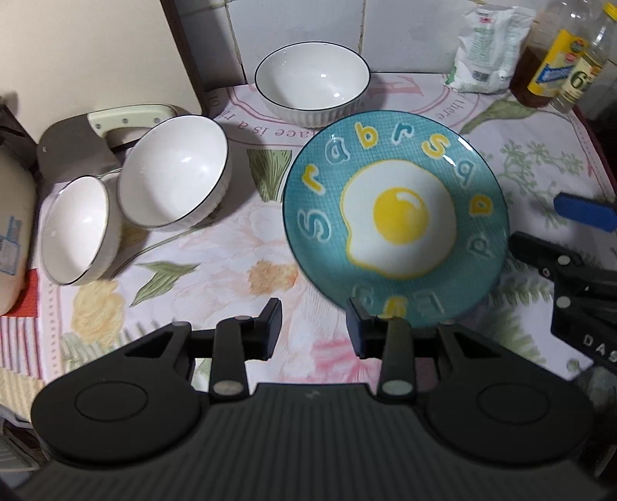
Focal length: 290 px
Would you say point column 328, row 338 sits under 10 cm away from the camera? Answer yes or no.
no
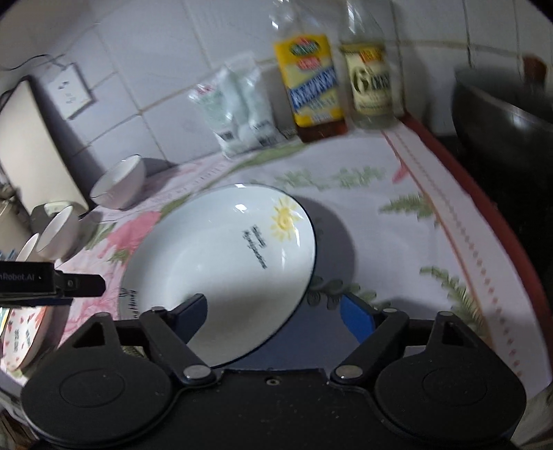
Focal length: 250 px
Would you say point column 328, row 113 sits under 52 cm away from the camera? Answer yes or no.
yes
